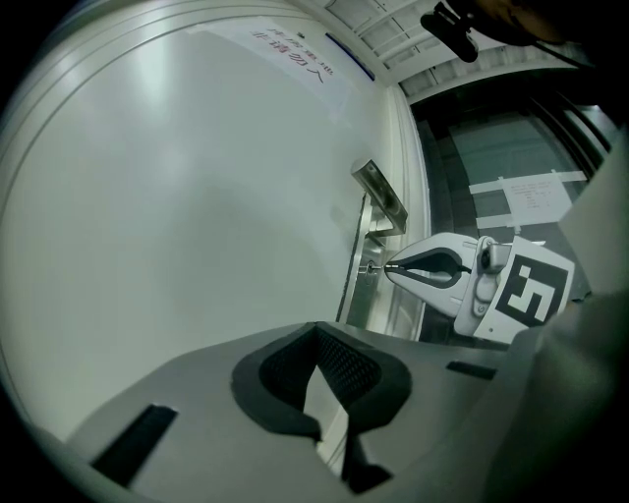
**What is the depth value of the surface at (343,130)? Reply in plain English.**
The surface at (343,130) lies at roughly 221 mm from the camera.

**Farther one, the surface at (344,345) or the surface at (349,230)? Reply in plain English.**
Of the surface at (344,345) and the surface at (349,230), the more remote from the camera is the surface at (349,230).

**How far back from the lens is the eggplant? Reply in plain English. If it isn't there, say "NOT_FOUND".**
NOT_FOUND

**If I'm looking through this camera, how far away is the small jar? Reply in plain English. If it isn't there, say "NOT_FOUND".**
NOT_FOUND

